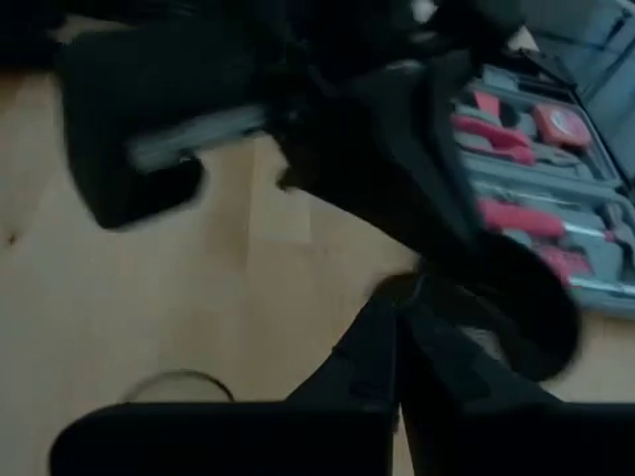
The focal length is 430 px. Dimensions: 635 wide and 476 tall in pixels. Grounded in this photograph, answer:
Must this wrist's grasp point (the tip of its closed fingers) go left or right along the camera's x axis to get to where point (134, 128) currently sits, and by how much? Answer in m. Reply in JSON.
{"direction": "left", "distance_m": 0.060}

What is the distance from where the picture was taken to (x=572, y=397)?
10.65 inches

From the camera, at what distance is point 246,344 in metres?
0.253

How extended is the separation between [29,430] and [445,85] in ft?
0.782

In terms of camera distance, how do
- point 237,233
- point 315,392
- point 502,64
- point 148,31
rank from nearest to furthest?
point 315,392 → point 148,31 → point 237,233 → point 502,64

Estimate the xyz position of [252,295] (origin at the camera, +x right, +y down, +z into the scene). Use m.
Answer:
(-0.040, 0.036, 0.272)

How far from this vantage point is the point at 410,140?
0.461ft

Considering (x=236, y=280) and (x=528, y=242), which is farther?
(x=528, y=242)

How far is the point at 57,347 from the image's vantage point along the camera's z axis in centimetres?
23.4

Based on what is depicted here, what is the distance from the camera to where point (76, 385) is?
22.5cm

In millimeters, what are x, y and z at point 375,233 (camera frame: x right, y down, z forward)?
(43, -3, 319)

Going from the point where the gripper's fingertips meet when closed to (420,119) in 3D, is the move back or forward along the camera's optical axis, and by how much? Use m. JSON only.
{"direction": "forward", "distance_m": 0.038}

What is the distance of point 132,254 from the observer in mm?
273

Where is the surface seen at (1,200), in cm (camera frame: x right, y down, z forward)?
(-19.3, -2.3, 27.8)

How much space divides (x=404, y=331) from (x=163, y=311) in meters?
0.204

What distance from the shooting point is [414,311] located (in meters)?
0.092

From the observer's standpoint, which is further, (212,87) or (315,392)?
(212,87)

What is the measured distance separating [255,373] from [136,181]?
0.513 ft

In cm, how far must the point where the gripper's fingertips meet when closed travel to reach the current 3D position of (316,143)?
6.2

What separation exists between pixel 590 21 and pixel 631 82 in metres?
0.609

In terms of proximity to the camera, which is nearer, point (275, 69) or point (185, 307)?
point (275, 69)

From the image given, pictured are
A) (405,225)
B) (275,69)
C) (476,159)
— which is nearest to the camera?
(275,69)

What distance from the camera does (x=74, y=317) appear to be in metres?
0.245

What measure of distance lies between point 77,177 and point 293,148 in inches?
2.51

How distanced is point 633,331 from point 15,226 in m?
0.435

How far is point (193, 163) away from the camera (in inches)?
5.72

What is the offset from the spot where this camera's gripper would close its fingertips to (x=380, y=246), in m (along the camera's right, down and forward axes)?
(0.027, -0.013, 0.205)
